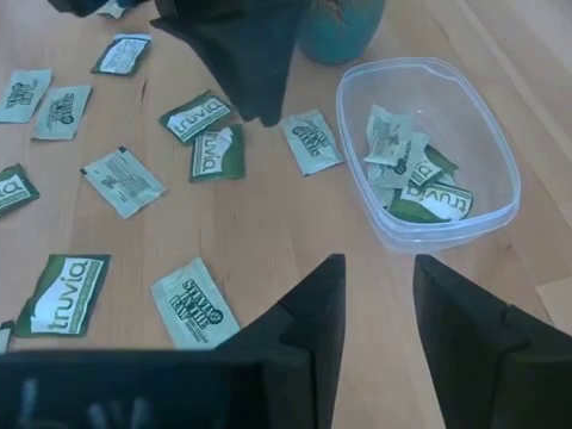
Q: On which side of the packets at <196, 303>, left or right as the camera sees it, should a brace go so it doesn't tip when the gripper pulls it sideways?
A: Right
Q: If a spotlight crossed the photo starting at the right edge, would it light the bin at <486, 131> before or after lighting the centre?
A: Before
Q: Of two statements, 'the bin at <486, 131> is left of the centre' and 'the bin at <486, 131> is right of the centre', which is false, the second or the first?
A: The first
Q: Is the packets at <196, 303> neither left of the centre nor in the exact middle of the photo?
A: No
